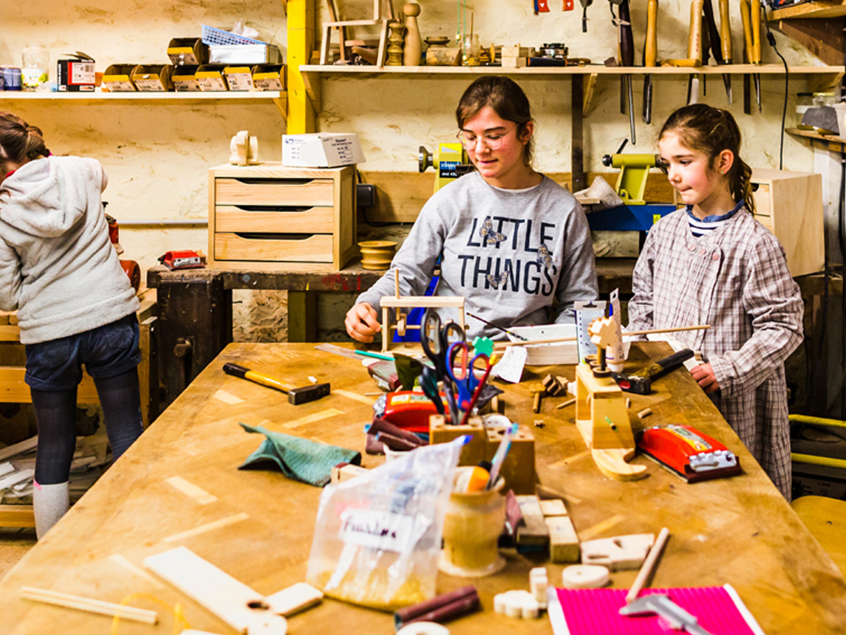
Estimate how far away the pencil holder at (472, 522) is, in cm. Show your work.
Endpoints: (472, 491), (472, 577)
Physical size ~ 10.1 cm
Size in the image = 577 - 491 = 86 px
Focal length ~ 900 px
Distance = focal length * physical size / size in the image = 900 * 10.1 / 86 = 105.7 cm
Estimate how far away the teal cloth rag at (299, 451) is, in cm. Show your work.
Endpoints: (244, 428), (360, 455)
Physical size ~ 18.1 cm
Size in the image = sqrt((360 - 244)**2 + (455 - 428)**2) = 119 px
Distance = focal length * physical size / size in the image = 900 * 18.1 / 119 = 136.9 cm
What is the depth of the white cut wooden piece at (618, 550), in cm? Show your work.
Endpoints: (580, 549), (653, 542)
Physical size ~ 9.0 cm
Size in the image = sqrt((653 - 580)**2 + (549 - 542)**2) = 73 px
Distance = focal length * physical size / size in the image = 900 * 9.0 / 73 = 111.0 cm
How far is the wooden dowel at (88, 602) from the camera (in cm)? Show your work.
Endpoints: (20, 591), (157, 618)
Physical size ~ 15.4 cm
Size in the image = sqrt((157 - 20)**2 + (618 - 591)**2) = 140 px
Distance = focal length * physical size / size in the image = 900 * 15.4 / 140 = 99.0 cm
